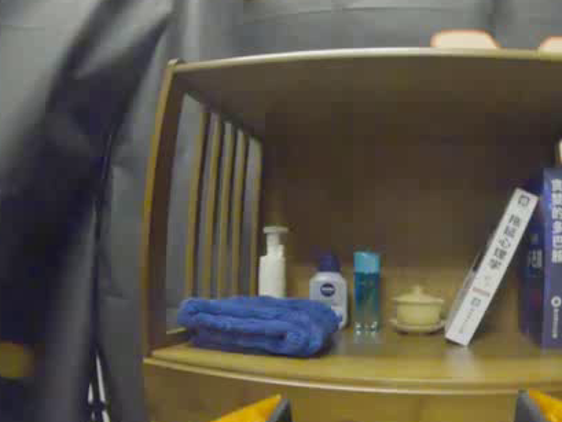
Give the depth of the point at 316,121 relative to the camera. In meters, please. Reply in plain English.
The point at 316,121 sits 0.707 m from the camera.
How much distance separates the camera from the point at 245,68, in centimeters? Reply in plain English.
In camera coordinates, the point at 245,68 has a depth of 53.6 cm.
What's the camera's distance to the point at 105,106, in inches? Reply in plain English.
In this image, the depth of the point at 105,106 is roughly 37.2 in.
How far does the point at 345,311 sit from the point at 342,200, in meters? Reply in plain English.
The segment joining the point at 342,200 and the point at 345,311 has a length of 0.229 m.
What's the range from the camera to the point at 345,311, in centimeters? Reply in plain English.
The z-distance from the camera to the point at 345,311 is 70.8 cm.
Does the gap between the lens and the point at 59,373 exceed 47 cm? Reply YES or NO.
YES.
